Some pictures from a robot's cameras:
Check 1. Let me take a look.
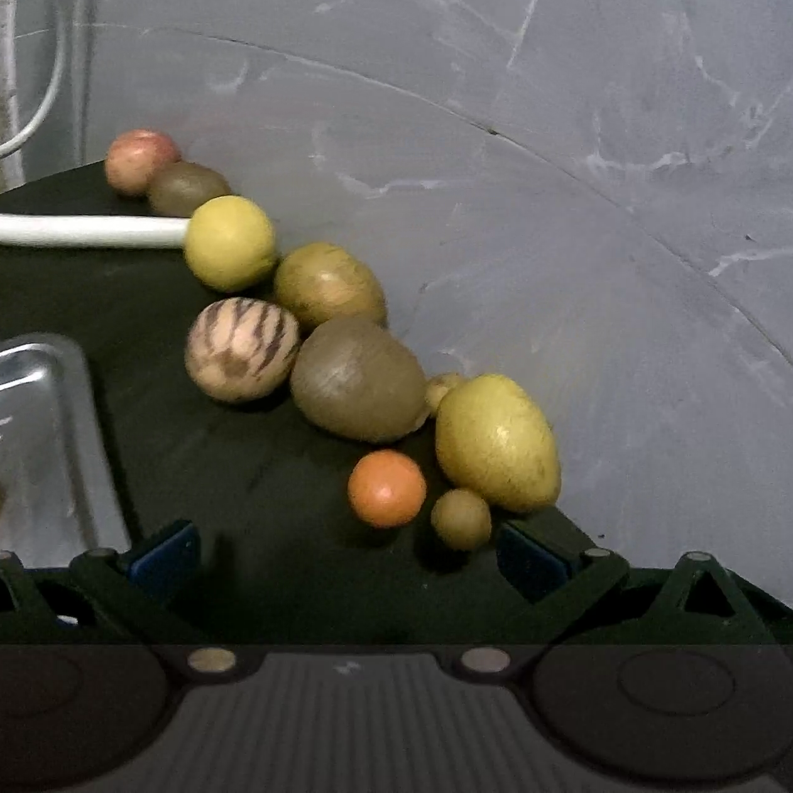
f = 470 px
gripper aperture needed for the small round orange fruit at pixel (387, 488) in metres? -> Roughly 0.032m
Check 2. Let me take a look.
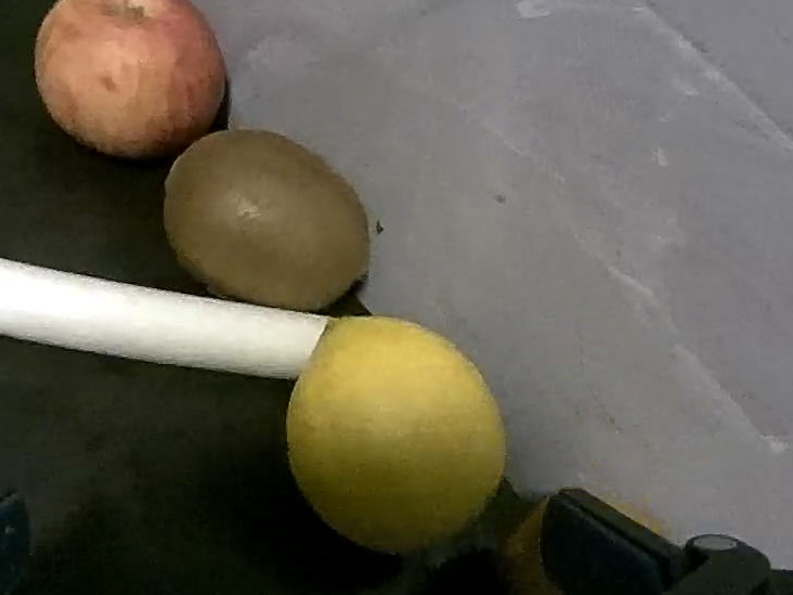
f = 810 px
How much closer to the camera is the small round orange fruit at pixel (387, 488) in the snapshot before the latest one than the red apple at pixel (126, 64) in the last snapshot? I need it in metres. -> 0.056m
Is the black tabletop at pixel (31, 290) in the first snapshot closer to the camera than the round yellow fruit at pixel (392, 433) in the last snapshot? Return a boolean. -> False
